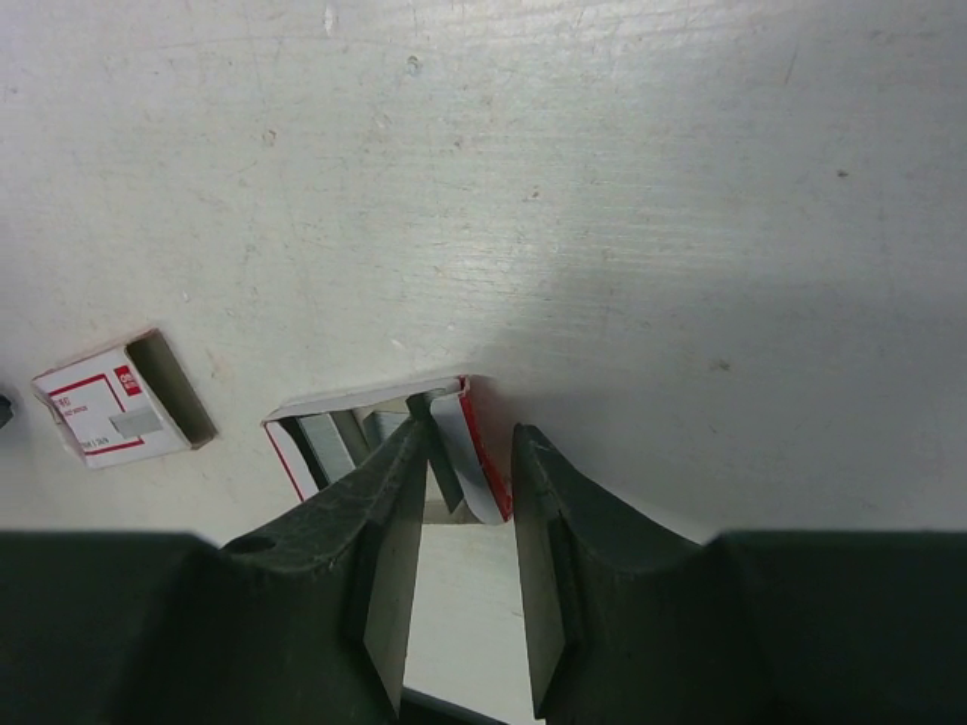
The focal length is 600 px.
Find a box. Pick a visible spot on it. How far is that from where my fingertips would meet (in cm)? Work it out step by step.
Where the fingertips would meet: at (468, 435), depth ≈ 14.9 cm
Box: at (123, 404), depth ≈ 19.4 cm
Forward = object depth - fingertip depth = 19.4 - 14.9 = 4.5 cm
Right of the fingertips ≈ -11.5 cm
Down from the fingertips ≈ -0.4 cm
Straight-line distance = √(forward² + right² + down²) = √(4.5² + (-11.5)² + (-0.4)²) = 12.4 cm
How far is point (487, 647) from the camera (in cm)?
19.1
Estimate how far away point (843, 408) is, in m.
0.116
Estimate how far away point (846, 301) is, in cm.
10.8
